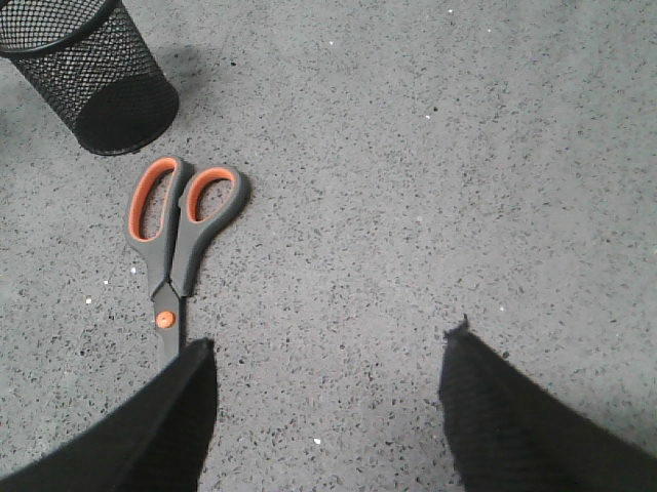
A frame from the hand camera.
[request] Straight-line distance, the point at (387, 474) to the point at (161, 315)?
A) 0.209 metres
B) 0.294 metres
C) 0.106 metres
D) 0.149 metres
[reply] D
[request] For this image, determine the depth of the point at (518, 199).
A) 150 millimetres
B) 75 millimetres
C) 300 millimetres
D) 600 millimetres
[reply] C
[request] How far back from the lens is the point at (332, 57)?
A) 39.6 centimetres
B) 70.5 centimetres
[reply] A
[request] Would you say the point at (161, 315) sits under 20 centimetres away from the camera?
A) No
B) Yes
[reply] A
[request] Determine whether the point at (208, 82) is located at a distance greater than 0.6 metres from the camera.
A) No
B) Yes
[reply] A
